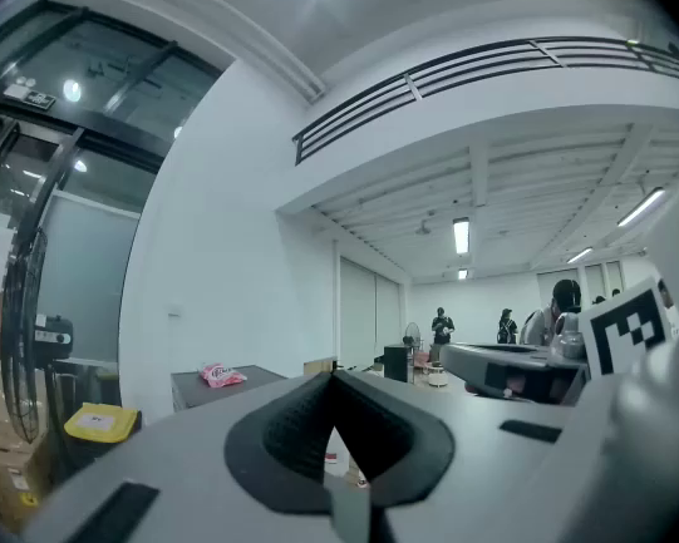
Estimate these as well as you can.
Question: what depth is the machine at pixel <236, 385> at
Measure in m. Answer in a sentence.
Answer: It's roughly 0.80 m from the lens.

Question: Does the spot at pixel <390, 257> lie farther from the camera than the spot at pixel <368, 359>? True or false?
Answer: True.

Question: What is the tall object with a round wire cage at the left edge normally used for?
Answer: Blowing air to cool people

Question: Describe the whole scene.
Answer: A wide-angle view shows a large white-walled indoor space with a railed upper level and bright ceiling lights. A dark gripper fills the front, with a pink package on a dark surface and a yellow-lidded bin beyond it on the left. Several people are toward the back right, near some equipment and a black and white square marker.

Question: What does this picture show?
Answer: It shows a gripper's view of a spacious white room with people and equipment in the background.

